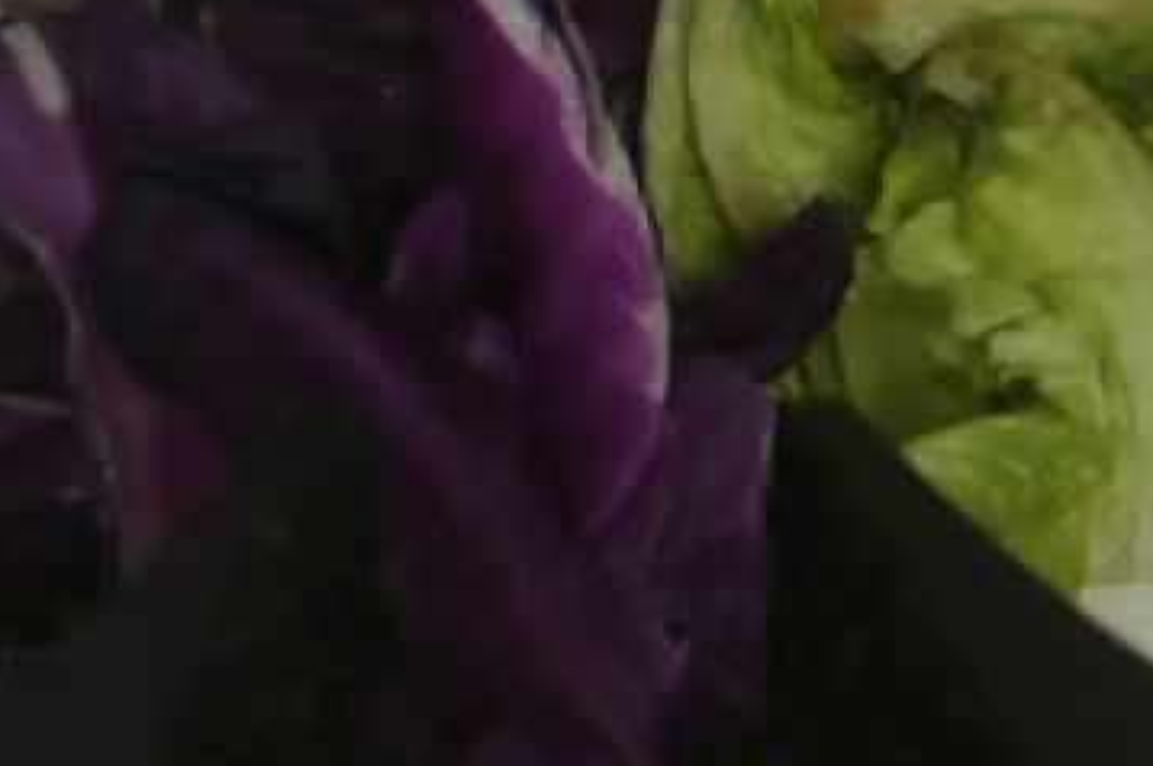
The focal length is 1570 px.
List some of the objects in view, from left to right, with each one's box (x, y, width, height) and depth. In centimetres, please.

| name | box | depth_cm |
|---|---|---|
| green lettuce leaf | [776, 322, 71, 77] | 20.0 |
| green lettuce leaf | [834, 261, 155, 180] | 19.4 |
| green lettuce leaf | [866, 97, 103, 141] | 19.4 |
| green lettuce leaf | [905, 409, 206, 183] | 19.0 |

